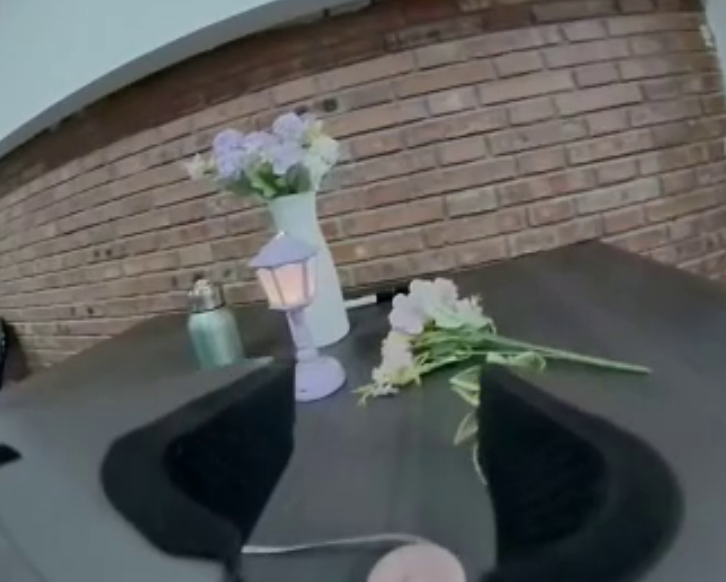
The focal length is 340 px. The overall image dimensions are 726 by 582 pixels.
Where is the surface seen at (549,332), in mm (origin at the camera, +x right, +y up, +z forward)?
(222, -59, 388)

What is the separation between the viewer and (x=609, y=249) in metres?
0.586

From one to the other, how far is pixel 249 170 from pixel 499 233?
548 mm

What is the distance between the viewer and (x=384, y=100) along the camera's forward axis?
2.209 feet

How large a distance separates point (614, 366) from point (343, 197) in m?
0.622

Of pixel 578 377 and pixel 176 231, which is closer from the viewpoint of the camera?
pixel 578 377

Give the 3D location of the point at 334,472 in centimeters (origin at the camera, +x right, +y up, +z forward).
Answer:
(-2.3, -14.8, 27.4)

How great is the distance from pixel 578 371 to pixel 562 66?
2.220 feet

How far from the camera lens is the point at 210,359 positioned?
0.477m

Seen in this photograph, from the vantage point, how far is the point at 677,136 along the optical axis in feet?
1.845

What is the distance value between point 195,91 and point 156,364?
2.202ft

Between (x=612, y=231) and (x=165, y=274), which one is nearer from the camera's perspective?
(x=612, y=231)

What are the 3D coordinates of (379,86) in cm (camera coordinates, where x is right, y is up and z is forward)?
(3.5, 45.2, 66.6)

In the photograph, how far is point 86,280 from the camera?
38.86 inches

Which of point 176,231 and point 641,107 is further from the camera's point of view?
point 176,231

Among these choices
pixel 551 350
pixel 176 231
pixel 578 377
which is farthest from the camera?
pixel 176 231

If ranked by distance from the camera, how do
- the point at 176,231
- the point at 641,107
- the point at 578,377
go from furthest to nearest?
the point at 176,231 → the point at 641,107 → the point at 578,377

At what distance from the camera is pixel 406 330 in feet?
1.296

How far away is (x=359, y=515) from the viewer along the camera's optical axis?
0.228m

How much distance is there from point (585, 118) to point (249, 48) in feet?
2.748

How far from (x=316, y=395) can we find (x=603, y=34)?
3.037 ft

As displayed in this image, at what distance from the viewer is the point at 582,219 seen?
2.194ft

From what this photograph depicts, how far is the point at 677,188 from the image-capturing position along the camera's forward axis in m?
0.600
